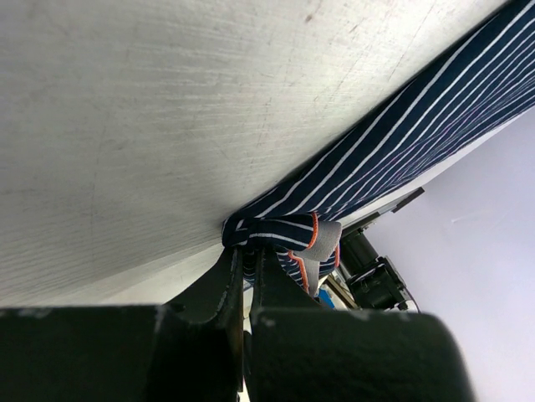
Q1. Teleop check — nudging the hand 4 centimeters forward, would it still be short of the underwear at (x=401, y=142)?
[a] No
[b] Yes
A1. a

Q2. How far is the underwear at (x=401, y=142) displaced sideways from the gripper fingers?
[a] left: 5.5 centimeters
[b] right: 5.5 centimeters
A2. b

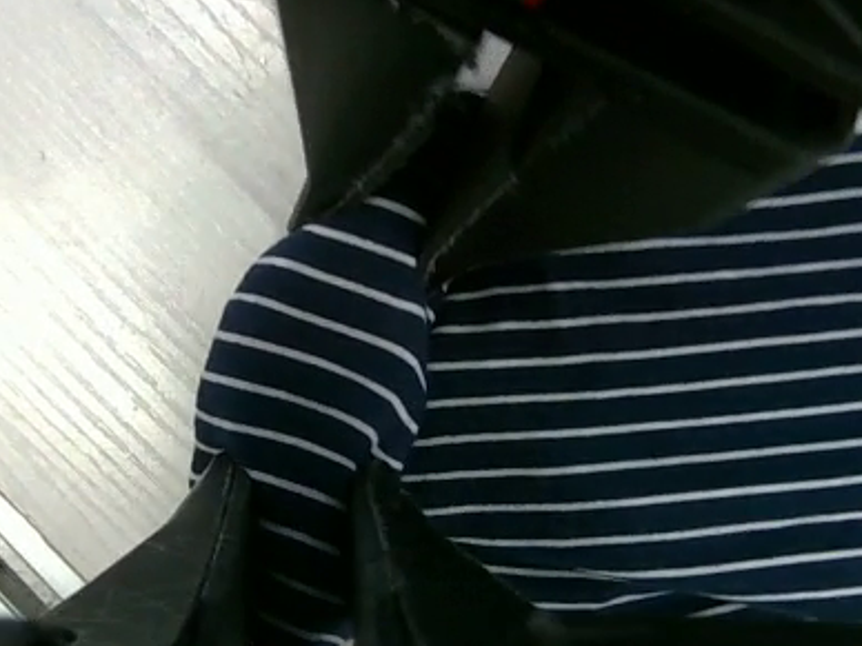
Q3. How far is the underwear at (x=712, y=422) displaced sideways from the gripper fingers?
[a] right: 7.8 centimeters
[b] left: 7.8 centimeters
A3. a

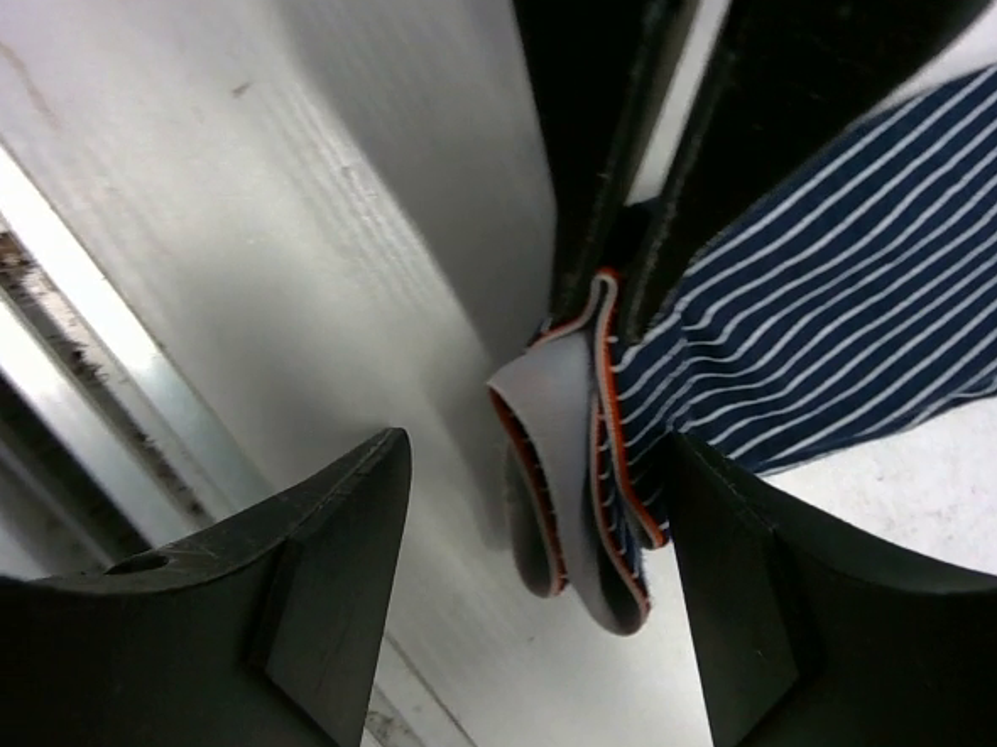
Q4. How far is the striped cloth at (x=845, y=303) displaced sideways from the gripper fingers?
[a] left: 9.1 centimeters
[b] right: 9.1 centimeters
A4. b

